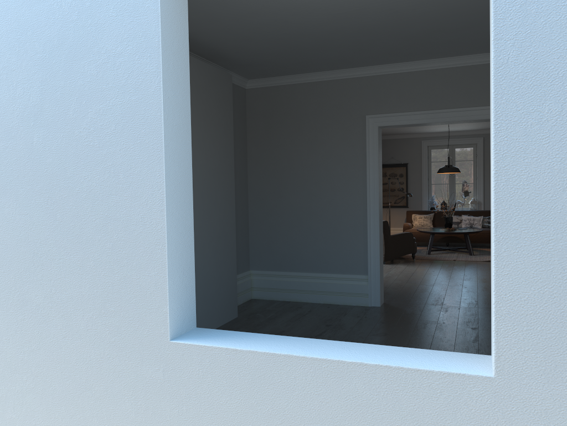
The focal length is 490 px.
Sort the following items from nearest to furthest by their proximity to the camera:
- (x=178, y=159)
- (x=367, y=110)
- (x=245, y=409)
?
(x=245, y=409) → (x=178, y=159) → (x=367, y=110)

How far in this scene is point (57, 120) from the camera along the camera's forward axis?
82.9 inches

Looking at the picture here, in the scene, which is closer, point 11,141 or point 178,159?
point 178,159

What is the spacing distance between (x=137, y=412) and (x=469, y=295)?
507cm

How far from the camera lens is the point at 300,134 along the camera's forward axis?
595cm

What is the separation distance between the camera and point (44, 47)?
2.12m

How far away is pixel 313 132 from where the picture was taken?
19.3ft

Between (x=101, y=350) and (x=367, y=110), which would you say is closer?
(x=101, y=350)

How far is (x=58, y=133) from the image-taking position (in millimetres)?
2105

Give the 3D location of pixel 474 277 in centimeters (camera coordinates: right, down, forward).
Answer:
(290, 102, 744)

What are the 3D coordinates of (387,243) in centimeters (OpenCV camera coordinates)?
(188, 61, 885)

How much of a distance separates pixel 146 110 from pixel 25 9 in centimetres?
79

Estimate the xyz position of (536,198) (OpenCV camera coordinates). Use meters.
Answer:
(0.75, -0.03, 1.45)

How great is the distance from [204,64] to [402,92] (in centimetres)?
223

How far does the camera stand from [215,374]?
187 centimetres

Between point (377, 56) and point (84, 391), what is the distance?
14.0 feet

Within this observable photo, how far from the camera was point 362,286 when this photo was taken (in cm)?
571

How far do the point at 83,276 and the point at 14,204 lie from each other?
0.49 metres

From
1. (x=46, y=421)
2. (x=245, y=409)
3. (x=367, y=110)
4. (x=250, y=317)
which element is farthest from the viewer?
(x=367, y=110)

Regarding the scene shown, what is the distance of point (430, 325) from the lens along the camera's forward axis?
4855 millimetres

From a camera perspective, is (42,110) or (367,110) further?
(367,110)

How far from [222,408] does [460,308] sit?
4272 millimetres

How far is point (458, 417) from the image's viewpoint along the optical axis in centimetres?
155
